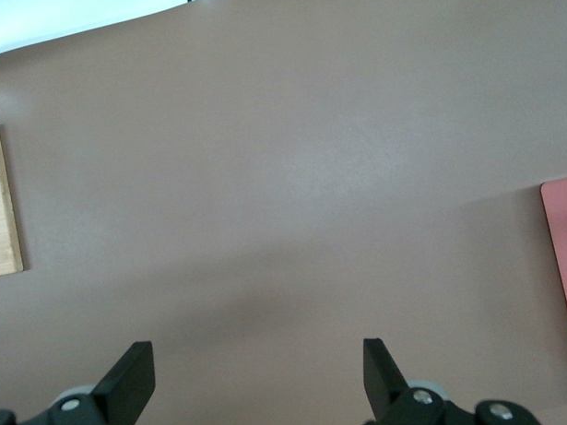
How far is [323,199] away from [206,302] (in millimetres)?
246

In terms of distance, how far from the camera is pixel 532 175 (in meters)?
0.541

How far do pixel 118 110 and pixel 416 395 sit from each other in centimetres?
59.6

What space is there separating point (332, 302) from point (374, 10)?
1.503ft

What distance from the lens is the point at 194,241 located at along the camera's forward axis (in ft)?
1.858

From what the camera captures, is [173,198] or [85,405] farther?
[173,198]

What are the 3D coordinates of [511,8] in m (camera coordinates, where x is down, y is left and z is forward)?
(-0.310, -0.346, 0.539)

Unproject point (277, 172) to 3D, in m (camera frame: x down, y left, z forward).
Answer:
(-0.062, 0.010, 0.559)

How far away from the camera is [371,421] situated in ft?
0.282

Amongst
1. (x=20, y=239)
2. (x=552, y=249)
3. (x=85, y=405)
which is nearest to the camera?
(x=85, y=405)

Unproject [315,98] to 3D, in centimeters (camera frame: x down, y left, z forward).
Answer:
(-17.8, -5.0, 55.5)

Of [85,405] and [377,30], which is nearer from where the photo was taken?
[85,405]

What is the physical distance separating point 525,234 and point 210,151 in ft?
1.655

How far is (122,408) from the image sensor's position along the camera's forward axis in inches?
4.75

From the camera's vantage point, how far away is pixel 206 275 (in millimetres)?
566

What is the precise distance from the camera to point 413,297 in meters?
0.552

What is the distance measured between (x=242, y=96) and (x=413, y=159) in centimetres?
28.4

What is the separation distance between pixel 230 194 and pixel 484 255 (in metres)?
0.406

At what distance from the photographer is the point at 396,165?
1.807 ft

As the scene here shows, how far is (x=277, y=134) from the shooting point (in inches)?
21.96

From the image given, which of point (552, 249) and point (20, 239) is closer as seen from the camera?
point (552, 249)

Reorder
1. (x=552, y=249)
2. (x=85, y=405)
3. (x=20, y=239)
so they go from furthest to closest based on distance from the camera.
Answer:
(x=20, y=239) > (x=552, y=249) > (x=85, y=405)

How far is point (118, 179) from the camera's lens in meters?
0.570
